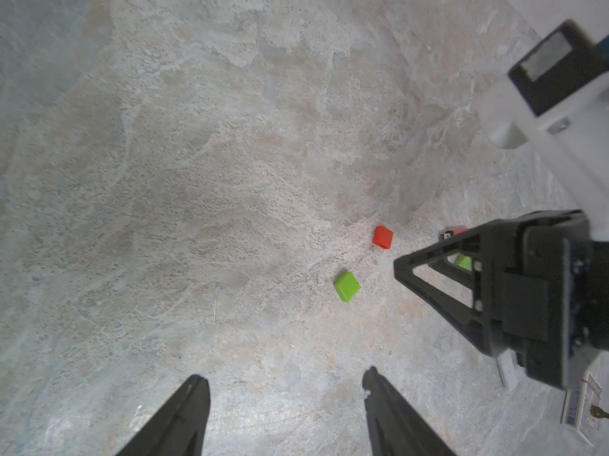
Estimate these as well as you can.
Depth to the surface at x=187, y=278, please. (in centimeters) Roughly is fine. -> Roughly 16 cm
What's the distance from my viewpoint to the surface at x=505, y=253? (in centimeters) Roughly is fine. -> Roughly 14 cm
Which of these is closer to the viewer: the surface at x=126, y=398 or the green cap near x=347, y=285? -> The surface at x=126, y=398
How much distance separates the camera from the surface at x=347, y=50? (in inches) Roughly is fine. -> Roughly 9 in
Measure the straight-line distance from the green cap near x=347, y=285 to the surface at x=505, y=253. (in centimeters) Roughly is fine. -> Roughly 10 cm
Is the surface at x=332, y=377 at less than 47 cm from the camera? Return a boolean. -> True
